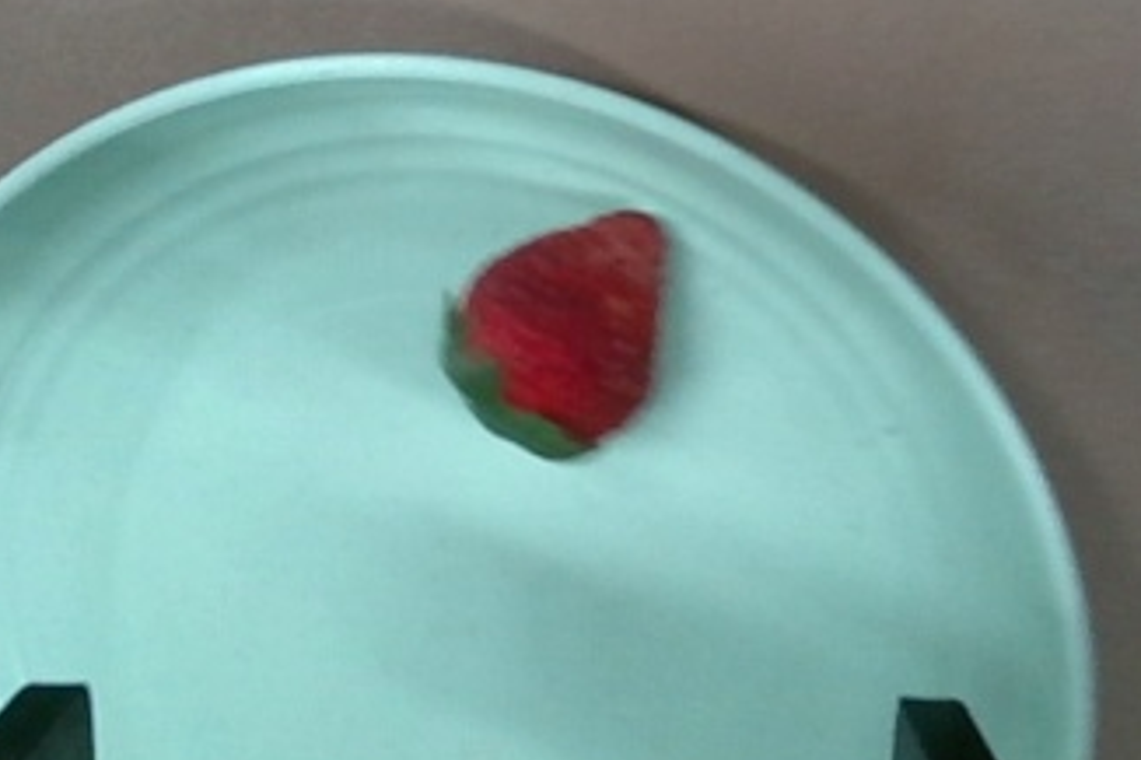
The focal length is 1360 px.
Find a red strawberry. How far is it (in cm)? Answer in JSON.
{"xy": [551, 334], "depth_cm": 19.1}
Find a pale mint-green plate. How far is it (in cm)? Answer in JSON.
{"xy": [495, 744], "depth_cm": 23.3}
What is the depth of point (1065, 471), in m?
0.214
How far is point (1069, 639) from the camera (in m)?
0.194
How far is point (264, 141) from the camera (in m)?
0.203
